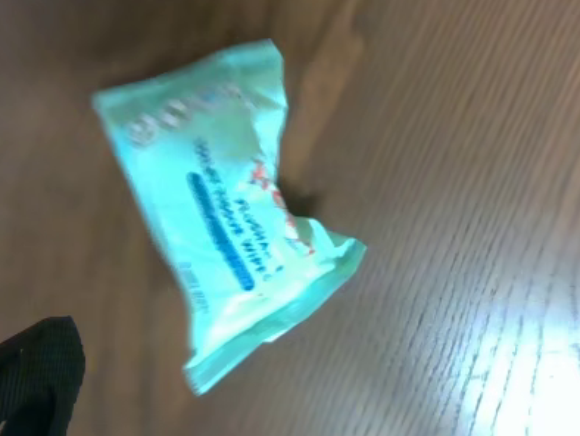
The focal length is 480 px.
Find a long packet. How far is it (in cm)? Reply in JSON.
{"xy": [259, 264], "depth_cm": 18.2}
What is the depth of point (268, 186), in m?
0.18
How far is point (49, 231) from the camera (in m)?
0.22
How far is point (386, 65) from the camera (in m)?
0.23
